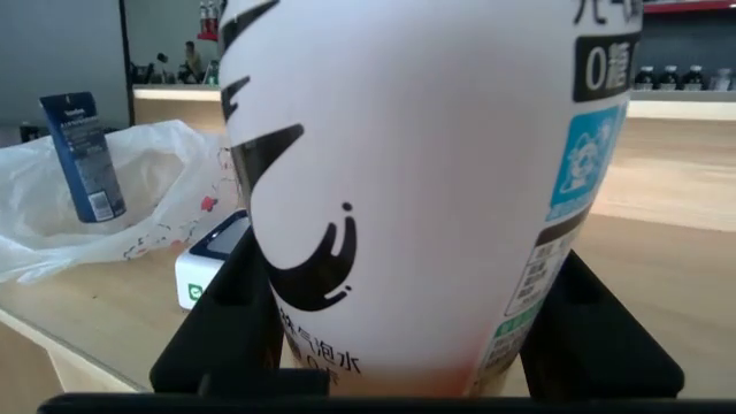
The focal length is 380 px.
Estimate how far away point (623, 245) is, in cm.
47.8
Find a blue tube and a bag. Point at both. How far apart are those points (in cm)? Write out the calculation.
Blue tube: pixel (70, 109), depth ≈ 47.2 cm
Bag: pixel (173, 161), depth ≈ 64.1 cm
Gap across the image ≈ 6.4 cm
Depth gap = 64.1 - 47.2 = 16.9 cm
Straight-line distance = √(gap across the image² + depth gap²) = √(6.4² + 16.9²) = 18.1 cm
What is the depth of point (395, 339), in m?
0.070
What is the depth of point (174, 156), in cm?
63.1
